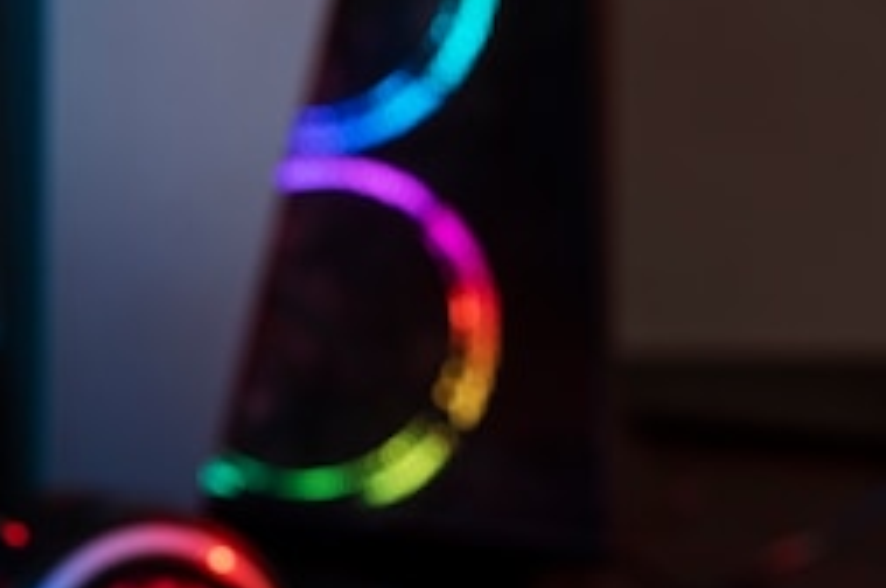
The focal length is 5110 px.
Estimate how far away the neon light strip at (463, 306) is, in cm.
175.5
